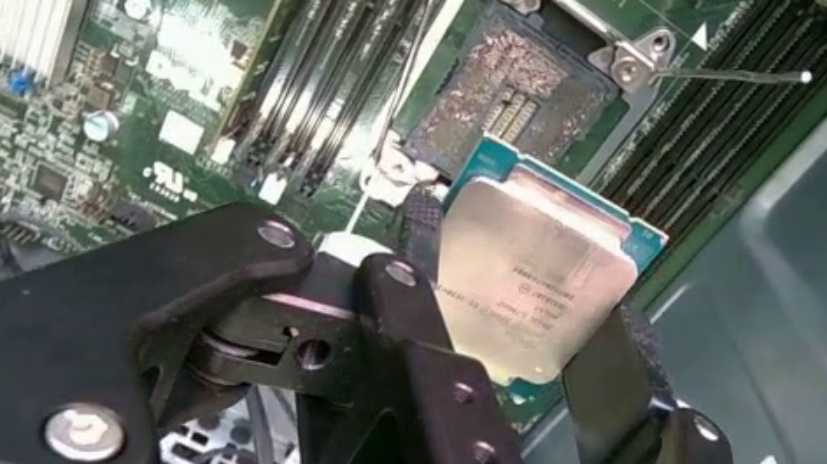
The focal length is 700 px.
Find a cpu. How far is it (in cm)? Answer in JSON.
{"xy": [537, 277], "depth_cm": 14.5}
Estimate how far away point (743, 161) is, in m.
0.245
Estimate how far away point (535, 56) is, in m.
0.226
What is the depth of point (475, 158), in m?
0.137
